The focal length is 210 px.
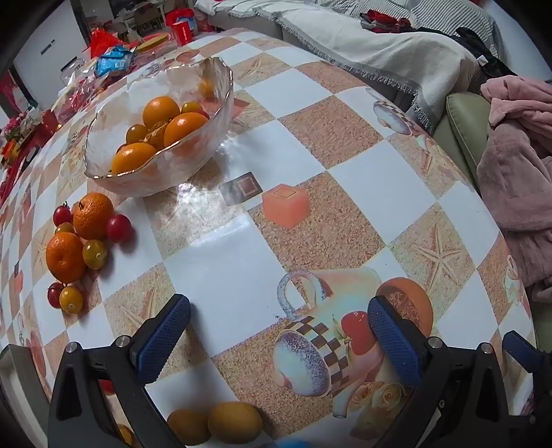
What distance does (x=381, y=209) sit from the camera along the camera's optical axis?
130 millimetres

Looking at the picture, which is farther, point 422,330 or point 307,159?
point 307,159

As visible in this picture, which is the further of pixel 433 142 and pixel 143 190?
pixel 433 142

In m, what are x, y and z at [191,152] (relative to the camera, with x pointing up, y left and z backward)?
(0.046, 0.048, -0.105)

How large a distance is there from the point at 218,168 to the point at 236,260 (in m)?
0.07

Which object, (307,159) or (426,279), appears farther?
(307,159)

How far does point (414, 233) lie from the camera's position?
12.3 cm

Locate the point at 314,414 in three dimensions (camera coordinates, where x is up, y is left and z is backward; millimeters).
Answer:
(-102, -21, -88)

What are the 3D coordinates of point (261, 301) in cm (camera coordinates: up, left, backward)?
(-3.7, 0.9, -11.3)

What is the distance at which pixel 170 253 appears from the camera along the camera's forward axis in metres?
0.12

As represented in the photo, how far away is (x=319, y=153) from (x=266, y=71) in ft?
0.46

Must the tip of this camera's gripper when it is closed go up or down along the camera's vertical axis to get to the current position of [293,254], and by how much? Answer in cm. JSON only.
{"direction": "up", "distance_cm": 2.3}

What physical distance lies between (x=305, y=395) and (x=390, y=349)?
0.05 metres

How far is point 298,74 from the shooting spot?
0.18 meters

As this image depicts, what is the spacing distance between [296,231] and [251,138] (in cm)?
8.4

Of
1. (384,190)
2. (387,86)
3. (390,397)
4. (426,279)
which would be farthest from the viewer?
(387,86)

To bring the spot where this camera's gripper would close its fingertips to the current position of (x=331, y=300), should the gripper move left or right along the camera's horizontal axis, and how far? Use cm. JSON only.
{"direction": "right", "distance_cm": 3.0}

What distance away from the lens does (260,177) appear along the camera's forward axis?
0.14m

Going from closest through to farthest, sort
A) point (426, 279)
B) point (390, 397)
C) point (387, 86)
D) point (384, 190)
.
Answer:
point (390, 397)
point (426, 279)
point (384, 190)
point (387, 86)

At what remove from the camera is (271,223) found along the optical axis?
0.423 feet

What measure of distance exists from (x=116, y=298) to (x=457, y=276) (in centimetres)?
24.0

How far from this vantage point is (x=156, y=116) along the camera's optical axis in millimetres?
132

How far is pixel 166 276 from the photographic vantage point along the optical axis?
11.7 cm

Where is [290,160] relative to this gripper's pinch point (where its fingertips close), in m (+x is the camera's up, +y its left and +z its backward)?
(0.088, -0.009, -0.014)

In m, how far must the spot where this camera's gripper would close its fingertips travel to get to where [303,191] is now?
0.07

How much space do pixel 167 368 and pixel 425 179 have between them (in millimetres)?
224

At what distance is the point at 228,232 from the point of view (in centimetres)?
12.7
